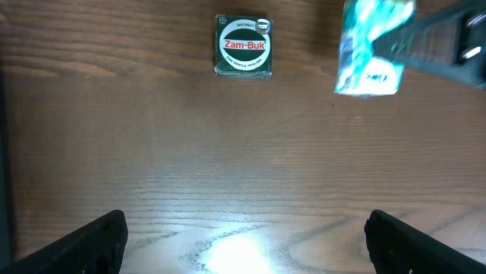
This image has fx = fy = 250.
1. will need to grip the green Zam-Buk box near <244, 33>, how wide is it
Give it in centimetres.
6.1 centimetres or so.
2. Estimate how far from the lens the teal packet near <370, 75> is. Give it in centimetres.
Maybe 20.8 centimetres.
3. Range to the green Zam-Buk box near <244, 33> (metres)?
0.270 metres.
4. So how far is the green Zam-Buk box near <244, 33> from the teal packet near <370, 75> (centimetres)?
About 13.8 centimetres, straight-line.
